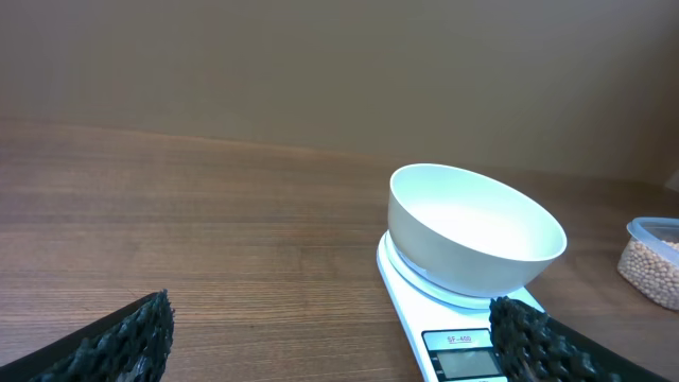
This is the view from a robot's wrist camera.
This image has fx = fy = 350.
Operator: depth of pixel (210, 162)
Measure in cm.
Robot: 50.5 cm.
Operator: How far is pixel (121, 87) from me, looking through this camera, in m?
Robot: 0.518 m.
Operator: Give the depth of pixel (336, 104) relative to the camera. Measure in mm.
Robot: 599 mm.
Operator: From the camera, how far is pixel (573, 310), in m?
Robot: 0.378 m.
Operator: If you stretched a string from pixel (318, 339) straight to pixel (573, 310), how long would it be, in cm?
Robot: 29.1 cm.
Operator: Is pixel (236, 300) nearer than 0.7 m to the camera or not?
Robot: Yes.
